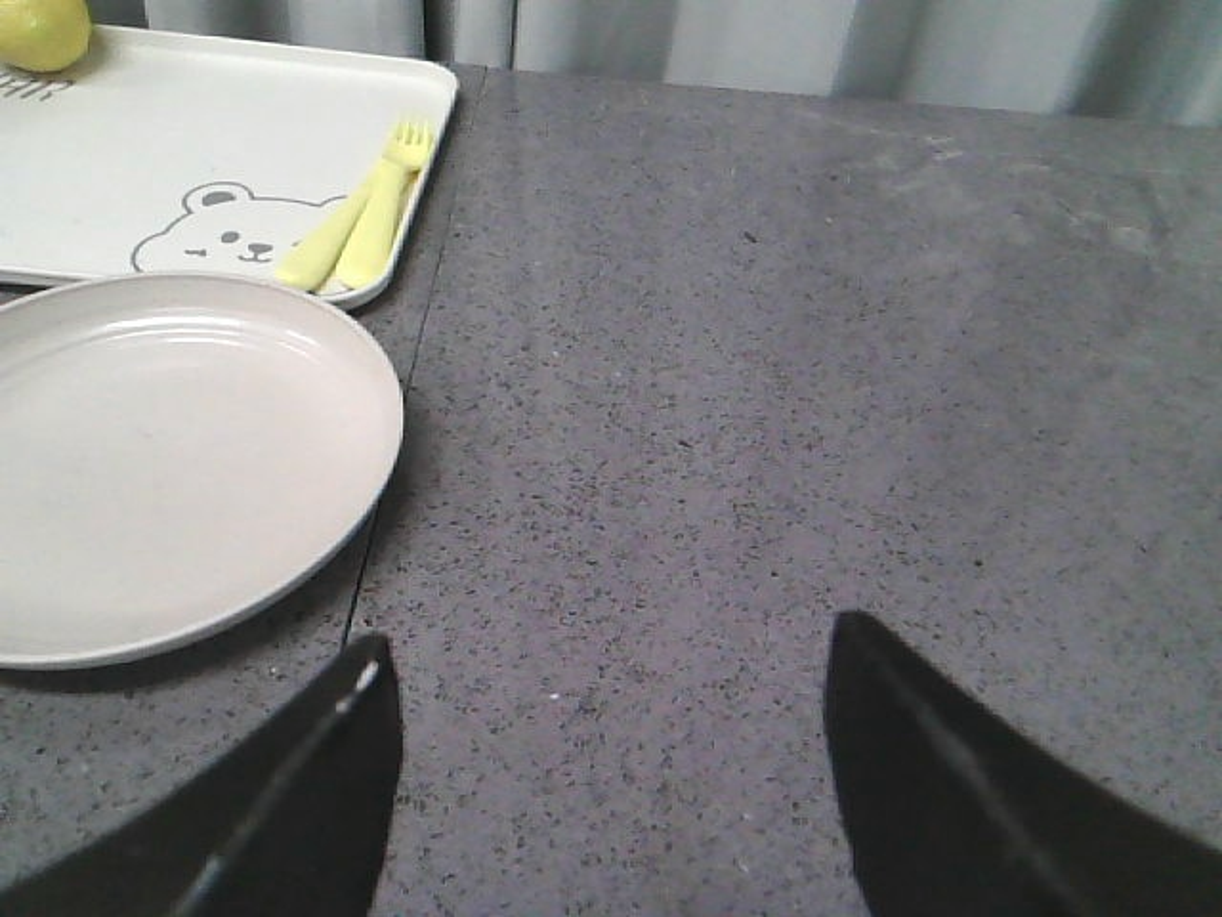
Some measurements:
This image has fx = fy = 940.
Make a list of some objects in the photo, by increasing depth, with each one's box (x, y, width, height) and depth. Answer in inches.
- white plate: [0, 273, 403, 396]; 14.9 in
- yellow fork: [334, 122, 99, 166]; 18.5 in
- white tray: [0, 27, 458, 258]; 21.0 in

